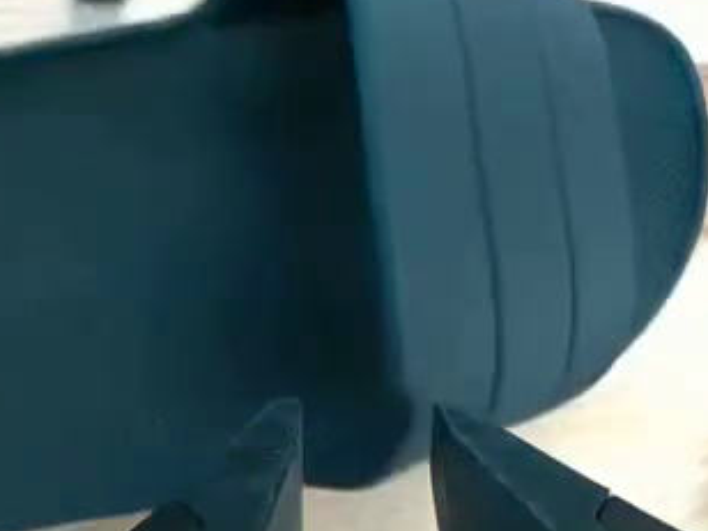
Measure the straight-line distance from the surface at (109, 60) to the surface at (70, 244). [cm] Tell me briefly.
Looks like 4.0 cm.

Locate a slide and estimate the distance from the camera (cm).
(42, 240), 15.0 cm

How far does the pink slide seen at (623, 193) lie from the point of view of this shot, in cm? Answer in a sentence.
I'd need a view that shows the pink slide, and this one doesn't.

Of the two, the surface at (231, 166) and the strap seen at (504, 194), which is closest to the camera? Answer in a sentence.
It looks like the strap seen at (504, 194) is nearer.

